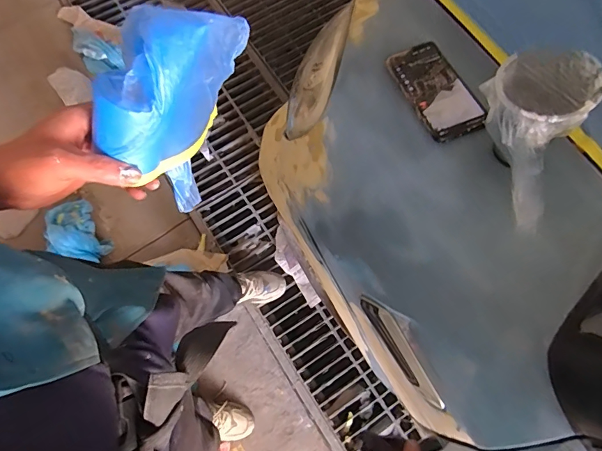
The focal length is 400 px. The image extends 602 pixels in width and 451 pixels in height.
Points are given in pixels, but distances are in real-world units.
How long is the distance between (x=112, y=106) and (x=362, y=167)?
31.5 centimetres

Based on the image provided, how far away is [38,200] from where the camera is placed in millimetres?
385

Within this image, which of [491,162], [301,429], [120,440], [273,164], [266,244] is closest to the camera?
[120,440]

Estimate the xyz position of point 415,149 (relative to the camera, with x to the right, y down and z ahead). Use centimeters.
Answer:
(14.5, -9.6, 50.6)

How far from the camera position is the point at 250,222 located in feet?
4.854

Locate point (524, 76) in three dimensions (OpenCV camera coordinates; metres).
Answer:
(0.224, -0.150, 0.400)

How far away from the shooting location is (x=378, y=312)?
1.941 feet

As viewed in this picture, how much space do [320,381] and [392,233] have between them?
92.9 centimetres

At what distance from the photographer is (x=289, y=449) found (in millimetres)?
1244

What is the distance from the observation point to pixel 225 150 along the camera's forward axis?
5.107ft

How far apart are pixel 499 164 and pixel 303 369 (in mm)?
1021

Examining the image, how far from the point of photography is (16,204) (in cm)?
37.7

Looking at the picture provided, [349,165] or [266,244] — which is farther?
[266,244]

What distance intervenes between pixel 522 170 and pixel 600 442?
0.893 ft

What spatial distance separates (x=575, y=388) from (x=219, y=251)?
1185 millimetres

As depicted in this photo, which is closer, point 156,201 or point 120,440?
point 120,440

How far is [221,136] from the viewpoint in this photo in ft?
5.203

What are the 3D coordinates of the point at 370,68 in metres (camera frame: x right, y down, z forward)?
(0.102, -0.230, 0.586)

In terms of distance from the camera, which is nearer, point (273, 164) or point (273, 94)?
point (273, 164)

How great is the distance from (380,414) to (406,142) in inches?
39.83

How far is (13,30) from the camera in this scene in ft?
5.620

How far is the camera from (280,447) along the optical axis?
1250mm

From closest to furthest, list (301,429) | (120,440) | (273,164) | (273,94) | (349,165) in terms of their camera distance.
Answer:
1. (120,440)
2. (349,165)
3. (273,164)
4. (301,429)
5. (273,94)
